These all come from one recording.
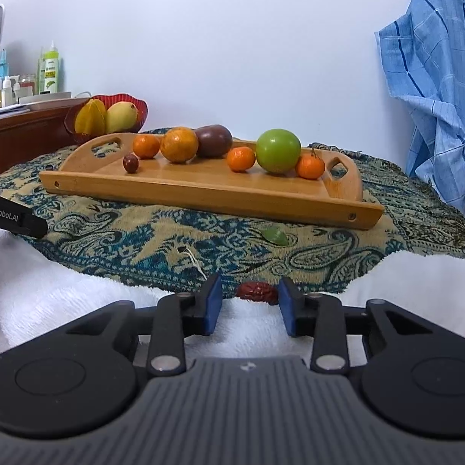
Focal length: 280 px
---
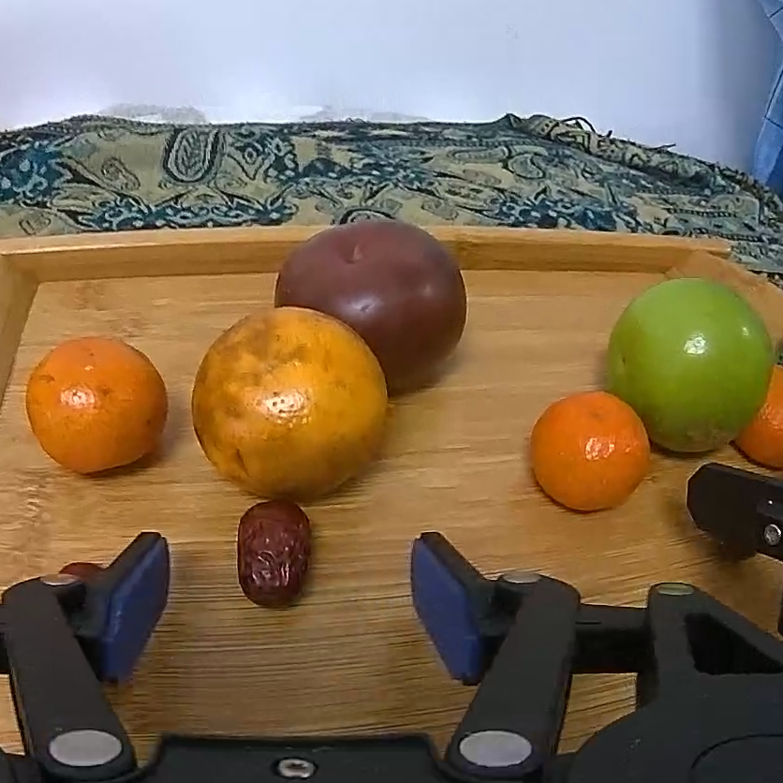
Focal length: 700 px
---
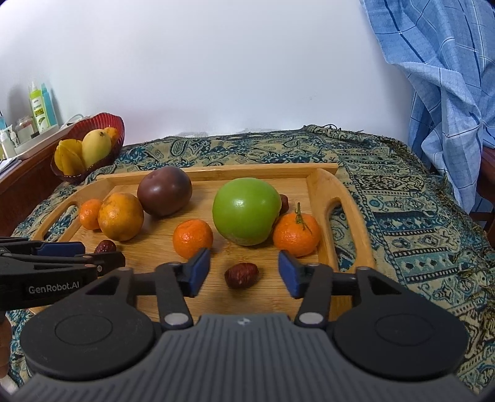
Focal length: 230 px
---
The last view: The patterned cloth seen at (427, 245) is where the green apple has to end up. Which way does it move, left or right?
right
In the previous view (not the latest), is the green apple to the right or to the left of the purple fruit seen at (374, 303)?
right
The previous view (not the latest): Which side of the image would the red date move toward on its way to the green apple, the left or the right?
right
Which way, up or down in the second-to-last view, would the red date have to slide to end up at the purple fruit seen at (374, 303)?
up
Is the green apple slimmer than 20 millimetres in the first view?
no
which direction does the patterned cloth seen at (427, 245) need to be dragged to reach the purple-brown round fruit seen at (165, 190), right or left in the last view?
left
